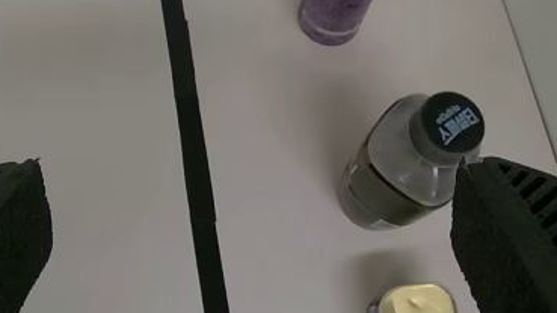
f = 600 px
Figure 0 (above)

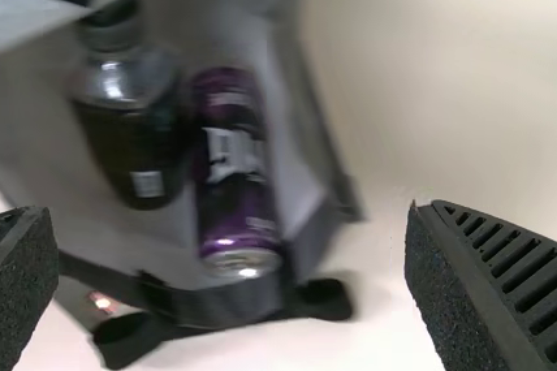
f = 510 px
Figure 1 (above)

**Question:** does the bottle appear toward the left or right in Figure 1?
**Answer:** left

